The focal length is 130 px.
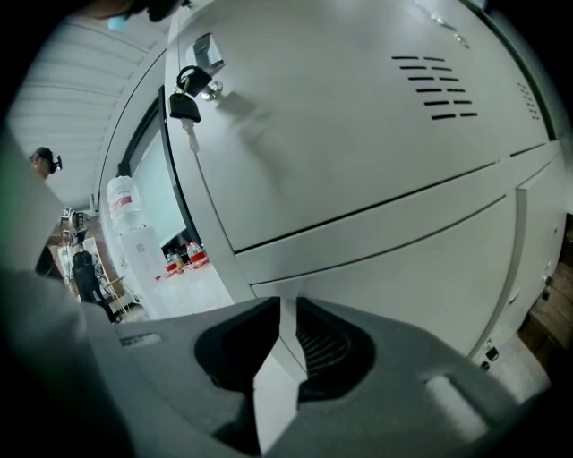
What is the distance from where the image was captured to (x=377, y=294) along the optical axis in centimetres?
9.9

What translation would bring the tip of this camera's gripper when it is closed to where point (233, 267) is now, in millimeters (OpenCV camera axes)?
(-42, -19, 8)

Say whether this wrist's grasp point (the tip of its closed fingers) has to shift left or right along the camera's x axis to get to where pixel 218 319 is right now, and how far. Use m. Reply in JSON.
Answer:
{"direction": "left", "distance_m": 0.030}

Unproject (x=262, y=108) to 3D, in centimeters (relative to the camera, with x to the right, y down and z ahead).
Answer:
(-1.8, -8.6, 7.7)

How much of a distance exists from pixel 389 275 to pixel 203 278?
56.8 centimetres

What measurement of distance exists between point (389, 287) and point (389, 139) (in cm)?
11.4

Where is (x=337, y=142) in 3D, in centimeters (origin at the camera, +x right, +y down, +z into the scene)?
(3.0, -5.2, 7.0)

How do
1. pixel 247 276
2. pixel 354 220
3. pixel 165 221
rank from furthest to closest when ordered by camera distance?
1. pixel 165 221
2. pixel 247 276
3. pixel 354 220

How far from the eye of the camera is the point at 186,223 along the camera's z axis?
3.389ft

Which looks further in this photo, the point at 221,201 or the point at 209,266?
the point at 209,266

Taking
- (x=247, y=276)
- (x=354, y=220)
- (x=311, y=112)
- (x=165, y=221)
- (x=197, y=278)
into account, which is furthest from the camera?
(x=165, y=221)

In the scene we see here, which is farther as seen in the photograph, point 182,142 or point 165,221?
point 165,221

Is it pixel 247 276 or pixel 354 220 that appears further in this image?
pixel 247 276

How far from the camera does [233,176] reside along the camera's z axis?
0.309 feet

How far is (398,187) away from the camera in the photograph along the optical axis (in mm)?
66

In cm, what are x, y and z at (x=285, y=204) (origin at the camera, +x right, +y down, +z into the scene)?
(-0.2, -1.6, 8.8)

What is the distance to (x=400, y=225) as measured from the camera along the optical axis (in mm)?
76

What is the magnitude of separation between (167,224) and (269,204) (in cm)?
165.5

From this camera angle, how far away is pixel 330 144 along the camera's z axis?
7.2 cm

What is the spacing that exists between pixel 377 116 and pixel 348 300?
0.14 m

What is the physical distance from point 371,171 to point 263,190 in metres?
0.08

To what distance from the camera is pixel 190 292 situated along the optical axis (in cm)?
46.2

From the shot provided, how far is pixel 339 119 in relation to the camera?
6.6 centimetres

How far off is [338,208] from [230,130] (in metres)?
0.10

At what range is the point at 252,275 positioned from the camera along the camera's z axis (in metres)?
0.11

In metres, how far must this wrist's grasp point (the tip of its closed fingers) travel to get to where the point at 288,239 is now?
0.05

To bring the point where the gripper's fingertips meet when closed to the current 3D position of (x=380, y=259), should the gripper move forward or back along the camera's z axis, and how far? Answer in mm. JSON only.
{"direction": "back", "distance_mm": 31}
